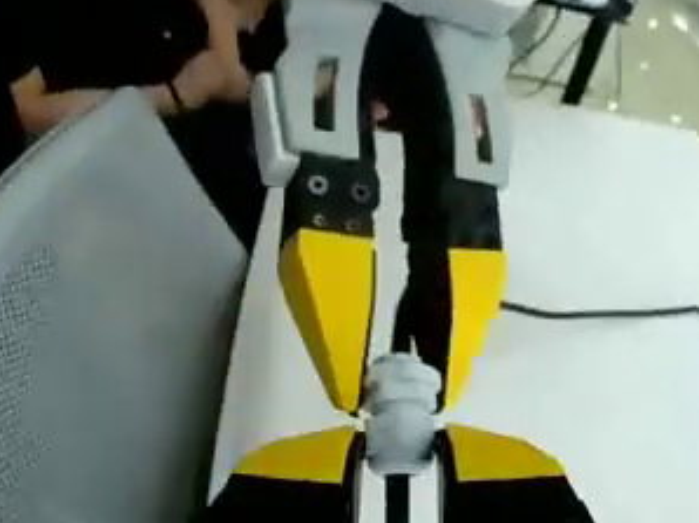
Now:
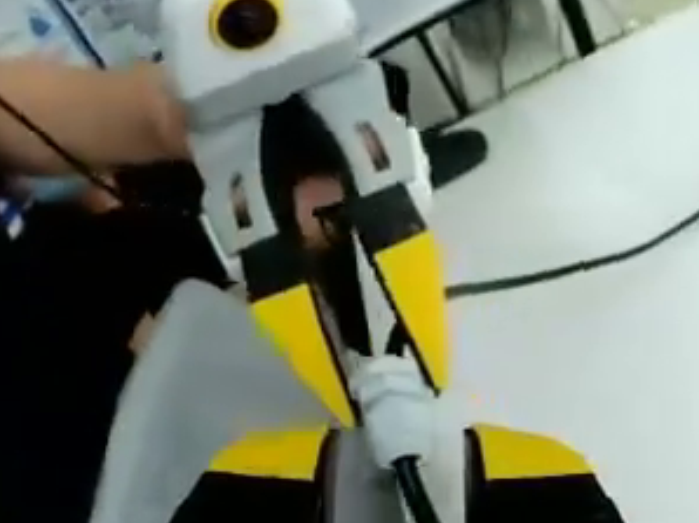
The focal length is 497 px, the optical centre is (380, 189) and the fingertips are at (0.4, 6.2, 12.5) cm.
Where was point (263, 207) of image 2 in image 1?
[351, 120]
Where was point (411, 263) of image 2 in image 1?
[481, 277]
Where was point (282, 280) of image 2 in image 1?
[347, 220]
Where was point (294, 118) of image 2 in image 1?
[411, 40]
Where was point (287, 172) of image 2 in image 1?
[373, 88]
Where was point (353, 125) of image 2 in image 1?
[469, 93]
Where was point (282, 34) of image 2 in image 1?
out of view
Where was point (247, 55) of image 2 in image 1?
out of view
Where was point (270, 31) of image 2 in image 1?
out of view
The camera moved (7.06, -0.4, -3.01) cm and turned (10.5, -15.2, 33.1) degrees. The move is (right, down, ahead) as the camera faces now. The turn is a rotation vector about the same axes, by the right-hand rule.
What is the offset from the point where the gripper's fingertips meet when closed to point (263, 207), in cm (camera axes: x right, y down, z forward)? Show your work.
Match in image 1: (351, 120)
Lens distortion: small
Corrected for the turn = (351, 120) rotated by (-10.5, 15.2, -33.1) degrees = (469, 196)
Shift in x = 469 - 263 = 206 px
Pixels from centre = 469 - 380 = 89 px
Depth = (focal length * move right - pixels from centre * move ahead) / shift = (497 * 7.06 - 89 * (-3.01)) / 206 = (3508.82 - (-267.89)) / 206 = 3776.71 / 206 = 18.3 cm
Right of the camera = (x - centre x) * depth / focal length = (263 - 380) * 18.3 / 497 = -4.3 cm
Down from the camera = (y - centre y) * depth / focal length = (207 - 189) * 18.3 / 497 = 0.7 cm
Offset = (right, down, depth) - fingertips = (-4.3, 0.7, 18.3) - (0.4, 6.2, 12.5) = (-4.7, -5.5, 5.8) cm
Between the fingers? no
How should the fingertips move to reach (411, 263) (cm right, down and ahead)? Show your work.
Match in image 1: (481, 277)
Lens distortion: small
Corrected for the turn = (481, 277) rotated by (-10.5, 15.2, -33.1) degrees = (696, 263)
Shift in x = 696 - 411 = 285 px
Pixels from centre = 696 - 380 = 316 px
Depth = (focal length * move right - pixels from centre * move ahead) / shift = (497 * 7.06 - 316 * (-3.01)) / 285 = (3508.82 - (-951.16)) / 285 = 4459.98 / 285 = 15.6 cm
Right of the camera = (x - centre x) * depth / focal length = (411 - 380) * 15.6 / 497 = 1.0 cm
Down from the camera = (y - centre y) * depth / focal length = (263 - 189) * 15.6 / 497 = 2.3 cm
Offset = (right, down, depth) - fingertips = (1.0, 2.3, 15.6) - (0.4, 6.2, 12.5) = (0.6, -3.9, 3.1) cm
Between the fingers? no
